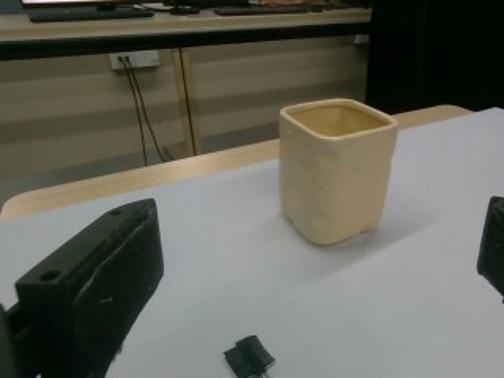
**Let me know whether the beige square cup at x=329, y=199 exceeds 0.21 meters in width.**
nope

**What distance separates the beige square cup at x=329, y=199 from the camera? Answer in m. A rough figure will do. Just the number.**
0.28

